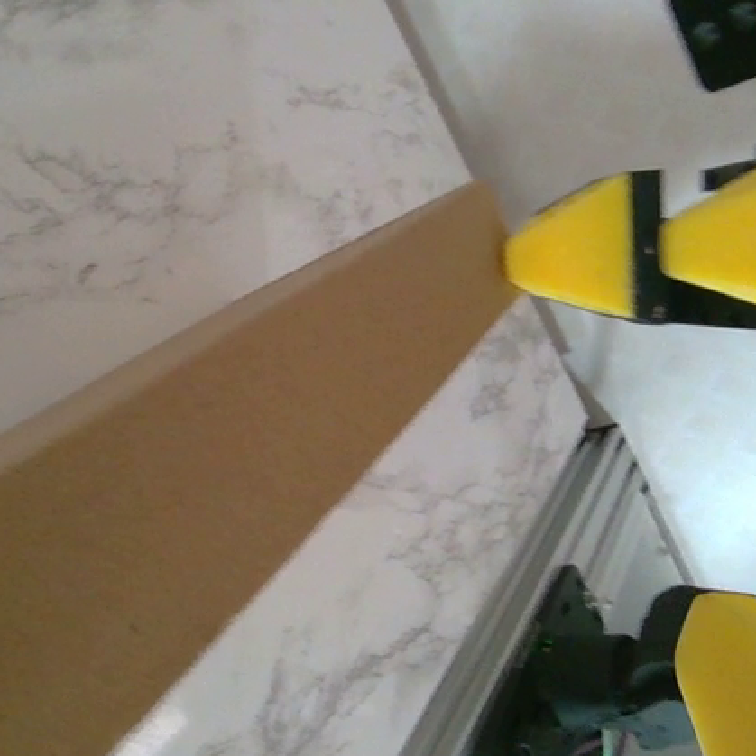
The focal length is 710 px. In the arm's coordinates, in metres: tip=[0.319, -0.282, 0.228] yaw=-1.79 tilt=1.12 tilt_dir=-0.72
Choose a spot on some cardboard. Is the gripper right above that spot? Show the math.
Cardboard: at (101, 536)
Going straight down, the gripper lands at: (118, 644)
Gap right in the image ≈ -0.006 m
Gap up in the image ≈ 0.019 m
Image right, in the arm's axes = (cos(yaw), sin(yaw)) = (cos(-1.79), sin(-1.79)) = (-0.217, -0.976)
Image up, in the arm's axes = (-sin(yaw), cos(yaw)) = (0.976, -0.217)
Move = gap right * image right + gap up * image up = -0.006 * (-0.217, -0.976) + 0.019 * (0.976, -0.217) = (0.020, 0.002) m
New position = tip + move = (0.319, -0.282) + (0.020, 0.002) = (0.339, -0.280) m
Length of the move = sqrt(0.020^2 + 0.002^2) = 0.02010 m
Lined up (within 0.02 m)? 0.02010 >= 0.02, so no
